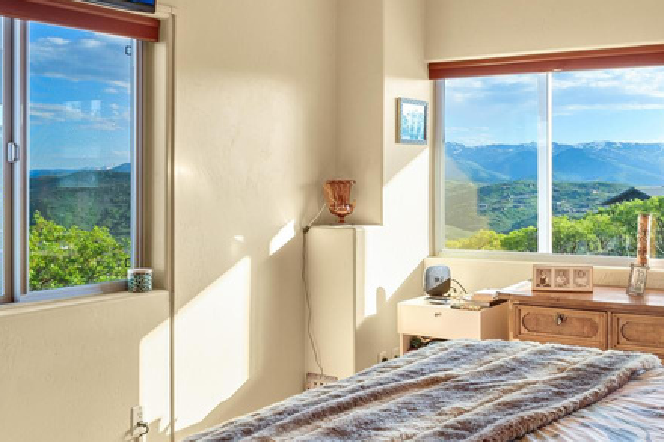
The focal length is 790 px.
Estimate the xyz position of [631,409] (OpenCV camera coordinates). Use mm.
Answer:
(790, 496, 2012)

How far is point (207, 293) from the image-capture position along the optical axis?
152 inches

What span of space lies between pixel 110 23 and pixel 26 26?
0.34 m

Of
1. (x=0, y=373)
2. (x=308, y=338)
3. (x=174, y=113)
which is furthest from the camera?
(x=308, y=338)

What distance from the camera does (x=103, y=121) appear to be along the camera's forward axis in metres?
3.59

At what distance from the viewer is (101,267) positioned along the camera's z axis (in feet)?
11.8

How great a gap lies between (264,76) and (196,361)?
1.44 meters

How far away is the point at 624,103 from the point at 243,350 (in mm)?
2427

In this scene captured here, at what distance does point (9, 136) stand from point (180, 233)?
82cm

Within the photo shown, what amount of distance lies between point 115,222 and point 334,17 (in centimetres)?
175

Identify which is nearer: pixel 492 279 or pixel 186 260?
pixel 186 260

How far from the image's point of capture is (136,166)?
3.73 m

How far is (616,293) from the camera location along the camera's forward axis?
12.8 feet

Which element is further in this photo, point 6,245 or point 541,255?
point 541,255

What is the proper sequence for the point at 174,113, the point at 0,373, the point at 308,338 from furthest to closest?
the point at 308,338
the point at 174,113
the point at 0,373

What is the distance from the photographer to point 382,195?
4417 millimetres

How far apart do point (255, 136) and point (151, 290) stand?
0.93 m

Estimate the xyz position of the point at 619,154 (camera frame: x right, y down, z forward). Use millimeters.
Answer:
(1622, -373, 4242)

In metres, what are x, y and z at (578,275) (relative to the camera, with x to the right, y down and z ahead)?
(1.25, 0.27, 3.87)

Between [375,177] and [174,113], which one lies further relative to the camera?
[375,177]

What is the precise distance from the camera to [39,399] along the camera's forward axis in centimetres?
319

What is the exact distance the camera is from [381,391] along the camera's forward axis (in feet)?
6.99

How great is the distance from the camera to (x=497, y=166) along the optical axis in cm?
467
